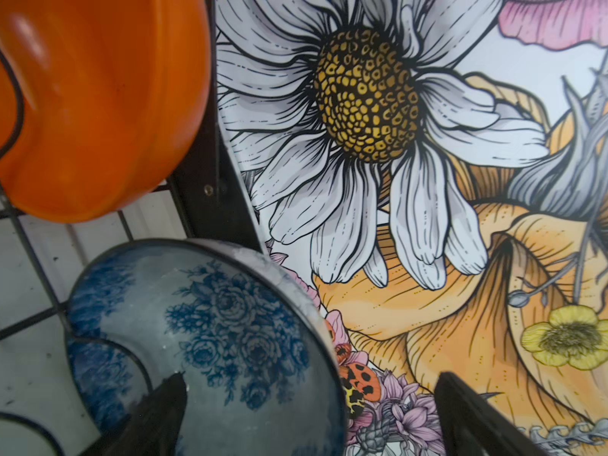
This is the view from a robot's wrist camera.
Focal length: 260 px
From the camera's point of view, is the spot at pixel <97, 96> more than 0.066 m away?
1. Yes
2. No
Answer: 1
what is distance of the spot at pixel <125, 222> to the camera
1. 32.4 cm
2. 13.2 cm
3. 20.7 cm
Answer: 2
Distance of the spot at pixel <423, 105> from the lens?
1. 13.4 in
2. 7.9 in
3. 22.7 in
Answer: 2
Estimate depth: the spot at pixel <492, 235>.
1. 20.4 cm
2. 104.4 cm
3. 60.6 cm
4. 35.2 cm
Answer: 1
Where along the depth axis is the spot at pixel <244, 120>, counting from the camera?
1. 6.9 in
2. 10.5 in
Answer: 2
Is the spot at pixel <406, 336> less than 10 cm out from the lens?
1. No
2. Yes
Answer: 1
